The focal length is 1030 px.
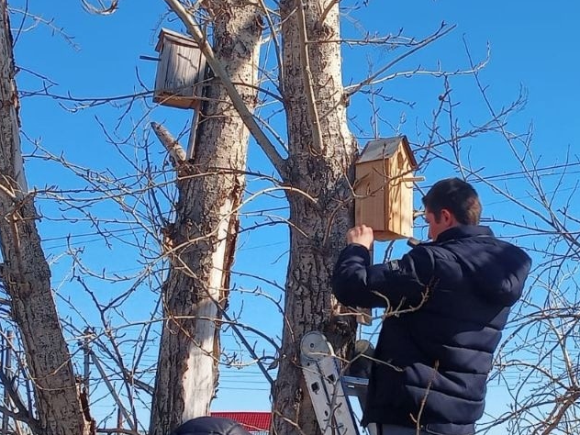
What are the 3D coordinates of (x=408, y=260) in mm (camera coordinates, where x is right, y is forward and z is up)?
(440, 3782, -158)

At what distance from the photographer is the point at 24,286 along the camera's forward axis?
4460 millimetres

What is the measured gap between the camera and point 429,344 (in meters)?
3.80

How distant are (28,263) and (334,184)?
4.48 ft

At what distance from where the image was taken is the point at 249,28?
204 inches

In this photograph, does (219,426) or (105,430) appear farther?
(105,430)

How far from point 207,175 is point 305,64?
0.77 m

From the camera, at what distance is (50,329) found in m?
4.47

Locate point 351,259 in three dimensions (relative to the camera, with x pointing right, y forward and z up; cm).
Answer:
(23, 376, -15)

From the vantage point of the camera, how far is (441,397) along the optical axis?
12.4ft

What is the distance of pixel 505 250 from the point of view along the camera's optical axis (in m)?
3.99

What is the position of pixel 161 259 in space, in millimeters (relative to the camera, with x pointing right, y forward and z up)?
(-498, 4097, -164)

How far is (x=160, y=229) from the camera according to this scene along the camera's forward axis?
4.79m

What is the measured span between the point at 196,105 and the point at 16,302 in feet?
4.33

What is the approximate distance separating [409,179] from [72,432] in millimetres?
1767

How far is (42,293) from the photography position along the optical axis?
4.48 m

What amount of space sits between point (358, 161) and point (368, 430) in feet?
3.54

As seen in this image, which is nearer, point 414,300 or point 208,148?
point 414,300

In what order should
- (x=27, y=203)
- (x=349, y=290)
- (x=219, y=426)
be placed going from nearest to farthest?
(x=219, y=426), (x=349, y=290), (x=27, y=203)

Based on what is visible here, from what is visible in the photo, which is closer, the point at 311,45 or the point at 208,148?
the point at 311,45

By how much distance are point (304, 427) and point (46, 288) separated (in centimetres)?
129

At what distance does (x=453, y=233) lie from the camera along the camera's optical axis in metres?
4.03

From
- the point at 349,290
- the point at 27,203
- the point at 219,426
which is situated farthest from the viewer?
the point at 27,203
